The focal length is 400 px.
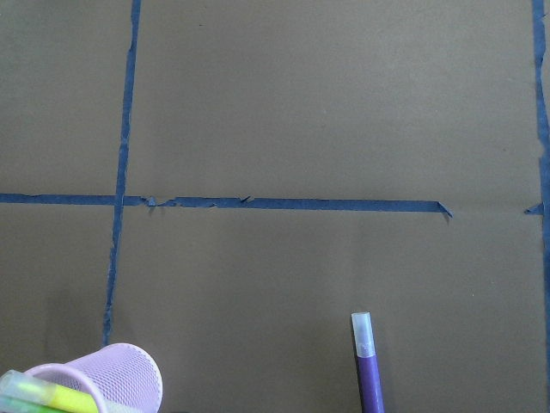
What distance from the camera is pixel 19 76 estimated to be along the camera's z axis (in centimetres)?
43.9

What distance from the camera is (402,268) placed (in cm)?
35.2

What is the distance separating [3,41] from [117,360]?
379mm

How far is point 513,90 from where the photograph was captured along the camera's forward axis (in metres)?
0.36

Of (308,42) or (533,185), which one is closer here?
(533,185)

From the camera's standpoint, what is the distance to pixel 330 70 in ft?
1.27

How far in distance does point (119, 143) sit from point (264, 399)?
286 millimetres

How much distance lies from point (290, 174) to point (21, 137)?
0.29 meters

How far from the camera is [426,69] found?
1.223ft

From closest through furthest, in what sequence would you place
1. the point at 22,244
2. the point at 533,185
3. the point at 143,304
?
1. the point at 533,185
2. the point at 143,304
3. the point at 22,244

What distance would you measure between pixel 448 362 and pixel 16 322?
1.351 ft

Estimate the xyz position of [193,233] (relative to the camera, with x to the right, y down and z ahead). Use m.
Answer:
(-0.079, 0.027, 0.384)

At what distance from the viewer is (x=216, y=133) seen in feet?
1.29

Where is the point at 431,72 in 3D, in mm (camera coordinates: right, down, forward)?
(146, -124, 372)

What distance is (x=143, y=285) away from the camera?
38.4cm

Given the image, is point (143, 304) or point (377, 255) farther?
point (143, 304)

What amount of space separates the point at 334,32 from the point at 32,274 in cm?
38.9

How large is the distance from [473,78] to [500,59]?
30 millimetres

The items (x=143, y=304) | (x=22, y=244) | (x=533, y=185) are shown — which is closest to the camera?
(x=533, y=185)

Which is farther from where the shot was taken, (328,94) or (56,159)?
(56,159)

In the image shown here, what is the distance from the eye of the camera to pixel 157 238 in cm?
38.9

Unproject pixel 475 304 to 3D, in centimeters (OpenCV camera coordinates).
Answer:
(17.0, 8.4, 33.9)

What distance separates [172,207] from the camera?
15.39 inches
